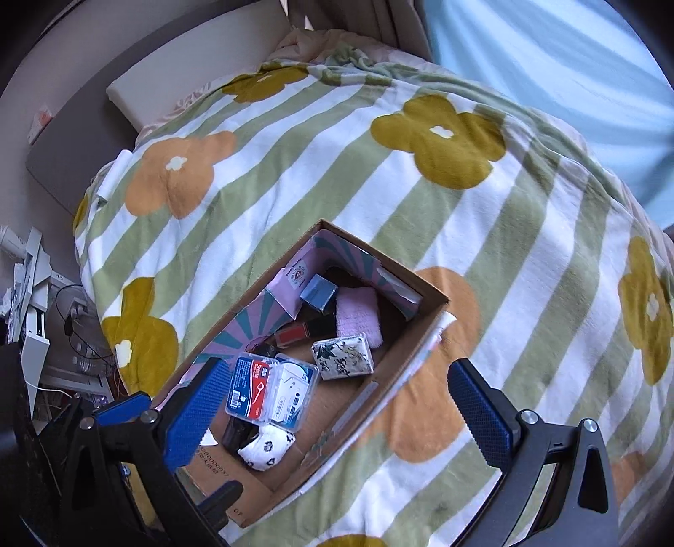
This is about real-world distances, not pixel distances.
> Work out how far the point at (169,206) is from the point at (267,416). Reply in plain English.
The straight-line distance between the point at (169,206) and the point at (267,416) is 43 centimetres.
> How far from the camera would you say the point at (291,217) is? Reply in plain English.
The point at (291,217) sits 39 centimetres from the camera.
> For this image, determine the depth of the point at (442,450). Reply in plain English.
The camera sees the point at (442,450) at a depth of 26 centimetres.
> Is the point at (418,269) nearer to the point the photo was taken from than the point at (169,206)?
yes
